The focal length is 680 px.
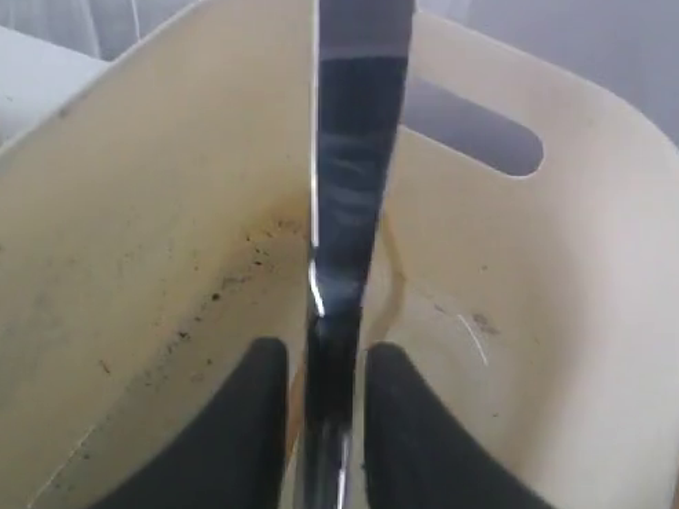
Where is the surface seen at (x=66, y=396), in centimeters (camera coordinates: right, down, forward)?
(-9.7, 5.1, 25.4)

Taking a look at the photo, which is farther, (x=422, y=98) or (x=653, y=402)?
(x=422, y=98)

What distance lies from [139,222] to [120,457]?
0.319 feet

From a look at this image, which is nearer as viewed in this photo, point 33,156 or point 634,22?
point 33,156

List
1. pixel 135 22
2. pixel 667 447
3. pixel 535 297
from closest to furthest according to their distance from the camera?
pixel 667 447 < pixel 535 297 < pixel 135 22

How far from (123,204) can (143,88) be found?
0.133 ft

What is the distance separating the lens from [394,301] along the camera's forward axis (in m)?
0.347

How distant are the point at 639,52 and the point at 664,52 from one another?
0.011m

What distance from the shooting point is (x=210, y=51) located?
0.768 feet

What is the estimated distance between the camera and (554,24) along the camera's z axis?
352 millimetres

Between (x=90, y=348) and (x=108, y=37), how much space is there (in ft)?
0.962

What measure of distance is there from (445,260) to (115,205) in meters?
0.162

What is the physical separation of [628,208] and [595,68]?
0.164m

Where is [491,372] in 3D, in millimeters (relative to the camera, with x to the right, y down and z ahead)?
(69, 53, 324)

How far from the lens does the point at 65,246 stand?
0.215 metres

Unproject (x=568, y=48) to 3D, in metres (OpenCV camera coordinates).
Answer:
(0.117, -0.106, 0.360)

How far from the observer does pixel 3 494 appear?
24.5 centimetres

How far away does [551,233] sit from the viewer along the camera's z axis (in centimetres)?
26.9

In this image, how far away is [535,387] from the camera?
297 millimetres

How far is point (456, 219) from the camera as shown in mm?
308

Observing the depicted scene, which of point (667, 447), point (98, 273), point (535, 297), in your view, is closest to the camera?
point (667, 447)

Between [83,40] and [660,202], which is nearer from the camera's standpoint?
[660,202]

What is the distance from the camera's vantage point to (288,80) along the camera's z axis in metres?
0.276
